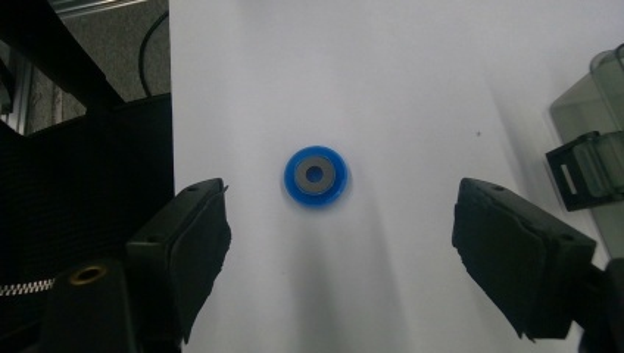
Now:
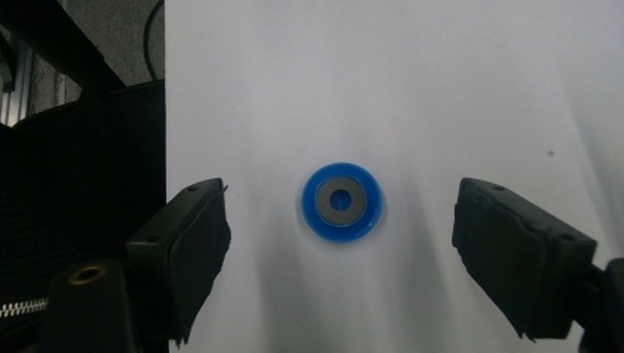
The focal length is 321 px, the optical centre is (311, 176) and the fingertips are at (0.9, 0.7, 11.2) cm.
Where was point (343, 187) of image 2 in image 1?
[316, 164]
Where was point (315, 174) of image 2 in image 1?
[295, 155]
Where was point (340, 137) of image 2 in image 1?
[314, 126]
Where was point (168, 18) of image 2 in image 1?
[172, 31]
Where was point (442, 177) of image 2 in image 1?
[394, 155]
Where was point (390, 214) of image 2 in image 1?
[355, 184]
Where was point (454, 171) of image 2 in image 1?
[403, 150]
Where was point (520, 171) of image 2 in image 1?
[455, 149]
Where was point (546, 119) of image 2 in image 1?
[475, 108]
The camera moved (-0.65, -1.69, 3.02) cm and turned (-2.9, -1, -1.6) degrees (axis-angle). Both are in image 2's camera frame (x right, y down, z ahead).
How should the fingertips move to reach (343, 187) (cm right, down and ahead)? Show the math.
Same point in image 1: (316, 164)
Lens distortion: small
Without the rotation = (316, 164) rotated by (2.9, 1, 1.6) degrees = (322, 148)
Shift in y = 148 - 187 = -39 px
Pixels from centre = 148 - 176 = -28 px
Depth = (focal length * move down - pixels from centre * move ahead) / shift = (321 * (-1.69) - (-28) * 3.02) / (-39) = (-542.49 - (-84.56)) / (-39) = -457.93 / (-39) = 11.7 cm
Right of the camera = (x - centre x) * depth / focal length = (343 - 311) * 11.7 / 321 = 1.2 cm
Down from the camera = (y - centre y) * depth / focal length = (187 - 176) * 11.7 / 321 = 0.4 cm
Offset = (right, down, depth) - fingertips = (1.2, 0.4, 11.7) - (0.9, 0.7, 11.2) = (0.3, -0.3, 0.5) cm
Is that point where the fingertips would close? maybe
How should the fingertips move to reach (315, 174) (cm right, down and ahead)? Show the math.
Same point in image 1: (295, 155)
Lens distortion: small
Without the rotation = (295, 155) rotated by (2.9, 1, 1.6) degrees = (301, 138)
Shift in y = 138 - 174 = -36 px
Pixels from centre = 138 - 176 = -38 px
Depth = (focal length * move down - pixels from centre * move ahead) / shift = (321 * (-1.69) - (-38) * 3.02) / (-36) = (-542.49 - (-114.76)) / (-36) = -427.73 / (-36) = 11.9 cm
Right of the camera = (x - centre x) * depth / focal length = (315 - 311) * 11.9 / 321 = 0.1 cm
Down from the camera = (y - centre y) * depth / focal length = (174 - 176) * 11.9 / 321 = -0.1 cm
Offset = (right, down, depth) - fingertips = (0.1, -0.1, 11.9) - (0.9, 0.7, 11.2) = (-0.8, -0.8, 0.7) cm
Is that point where the fingertips would close? maybe
